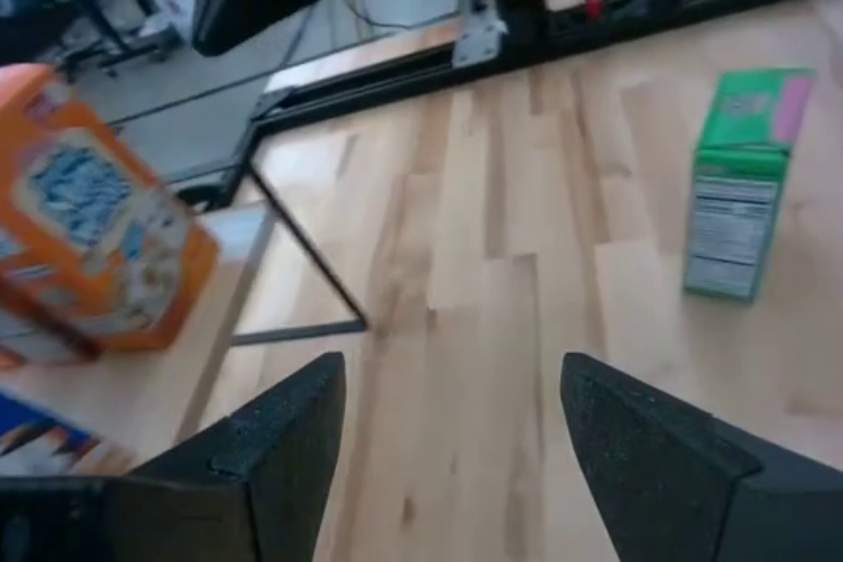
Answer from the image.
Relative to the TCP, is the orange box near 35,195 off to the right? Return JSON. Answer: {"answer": false}
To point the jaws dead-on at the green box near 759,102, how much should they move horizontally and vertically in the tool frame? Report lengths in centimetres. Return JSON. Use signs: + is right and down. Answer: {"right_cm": 16.8, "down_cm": -5.6}
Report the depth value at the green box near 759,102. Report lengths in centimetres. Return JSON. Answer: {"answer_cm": 25.6}
